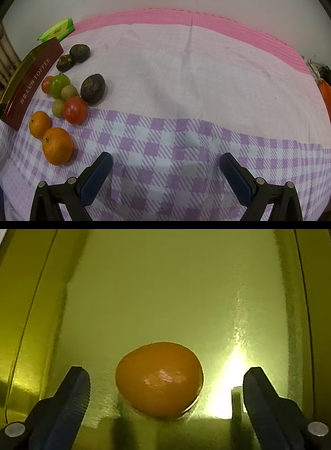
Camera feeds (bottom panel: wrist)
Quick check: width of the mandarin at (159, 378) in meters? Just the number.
0.038
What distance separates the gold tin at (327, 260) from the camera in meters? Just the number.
0.126
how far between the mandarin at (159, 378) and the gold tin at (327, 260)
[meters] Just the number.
0.098
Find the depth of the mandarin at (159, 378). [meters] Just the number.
0.120
